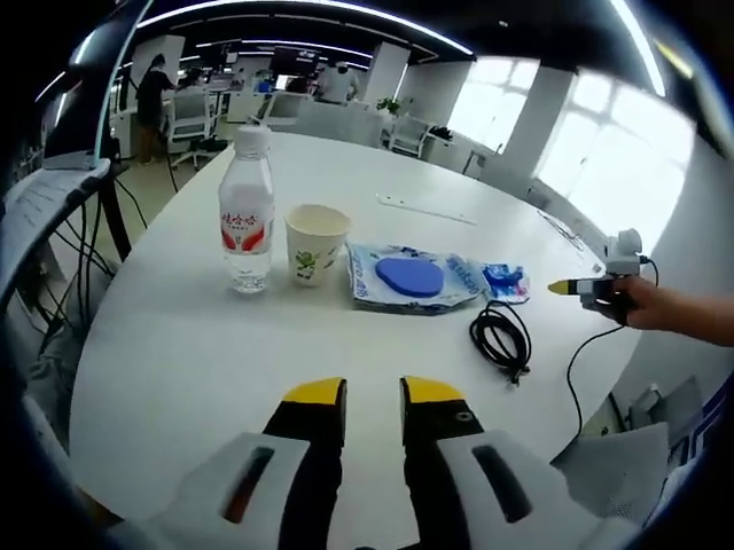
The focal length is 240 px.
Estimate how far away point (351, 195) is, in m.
0.520
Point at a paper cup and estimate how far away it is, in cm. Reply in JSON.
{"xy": [314, 243], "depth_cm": 24.0}
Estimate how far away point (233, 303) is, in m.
0.234
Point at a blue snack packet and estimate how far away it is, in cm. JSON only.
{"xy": [502, 281], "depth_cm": 39.9}
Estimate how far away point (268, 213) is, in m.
0.201
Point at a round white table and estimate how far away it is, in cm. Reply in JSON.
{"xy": [172, 344], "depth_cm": 17.0}
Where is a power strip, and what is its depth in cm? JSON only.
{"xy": [423, 210], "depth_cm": 57.6}
